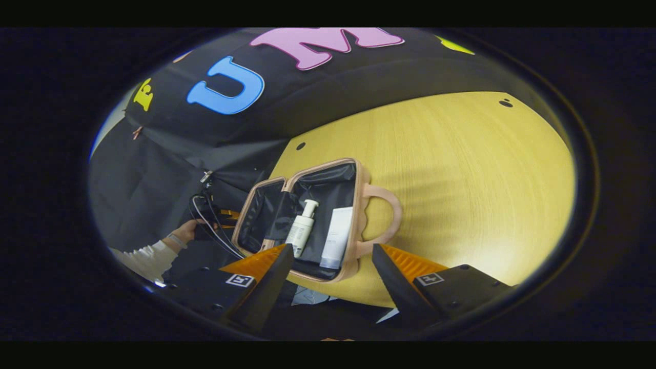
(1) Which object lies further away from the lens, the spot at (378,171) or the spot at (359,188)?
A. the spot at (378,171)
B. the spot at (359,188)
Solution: A
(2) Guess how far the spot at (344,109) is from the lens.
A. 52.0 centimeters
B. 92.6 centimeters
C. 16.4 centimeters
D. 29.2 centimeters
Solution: A
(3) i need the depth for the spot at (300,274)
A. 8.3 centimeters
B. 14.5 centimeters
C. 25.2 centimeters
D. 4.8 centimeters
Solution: C
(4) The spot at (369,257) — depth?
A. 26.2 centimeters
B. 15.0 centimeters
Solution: A
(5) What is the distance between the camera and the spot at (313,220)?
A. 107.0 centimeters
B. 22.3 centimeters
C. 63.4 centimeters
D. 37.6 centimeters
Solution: D
